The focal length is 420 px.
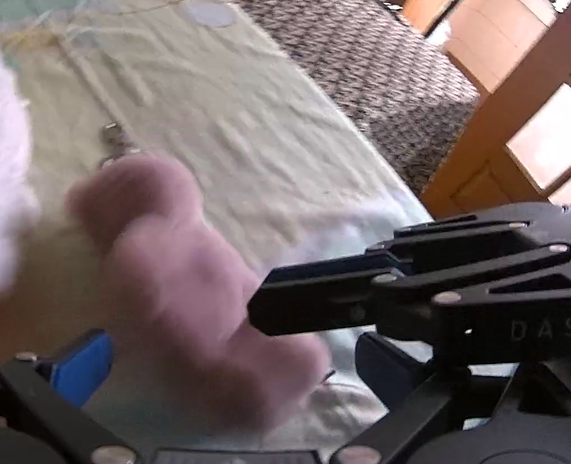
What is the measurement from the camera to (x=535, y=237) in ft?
0.40

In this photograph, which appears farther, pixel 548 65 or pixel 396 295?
pixel 548 65

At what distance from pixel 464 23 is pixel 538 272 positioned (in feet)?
7.91

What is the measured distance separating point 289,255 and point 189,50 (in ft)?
0.70

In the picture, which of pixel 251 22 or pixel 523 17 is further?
pixel 523 17

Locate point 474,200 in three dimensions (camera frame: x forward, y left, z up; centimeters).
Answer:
(133.4, -65.3, 10.8)

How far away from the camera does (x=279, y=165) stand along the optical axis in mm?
309

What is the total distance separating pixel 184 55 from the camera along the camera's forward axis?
1.110 ft

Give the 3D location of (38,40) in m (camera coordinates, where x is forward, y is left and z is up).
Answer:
(0.279, 0.202, 0.163)

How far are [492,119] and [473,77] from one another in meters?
1.18

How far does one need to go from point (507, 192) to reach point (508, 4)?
4.221 feet

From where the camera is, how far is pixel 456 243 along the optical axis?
148 millimetres

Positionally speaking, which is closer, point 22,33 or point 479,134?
point 22,33

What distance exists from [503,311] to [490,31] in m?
2.41

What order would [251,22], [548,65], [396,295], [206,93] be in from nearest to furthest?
[396,295], [206,93], [251,22], [548,65]

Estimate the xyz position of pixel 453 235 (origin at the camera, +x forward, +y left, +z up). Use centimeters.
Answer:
(15.1, -6.4, -0.1)

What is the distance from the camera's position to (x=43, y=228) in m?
0.21

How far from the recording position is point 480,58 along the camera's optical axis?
2041mm

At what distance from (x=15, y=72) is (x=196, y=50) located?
163 millimetres

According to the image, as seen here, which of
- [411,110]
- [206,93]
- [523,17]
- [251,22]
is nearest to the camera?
[206,93]

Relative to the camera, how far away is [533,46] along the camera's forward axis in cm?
99.3

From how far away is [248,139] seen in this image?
0.31 meters

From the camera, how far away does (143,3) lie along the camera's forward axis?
14.26 inches
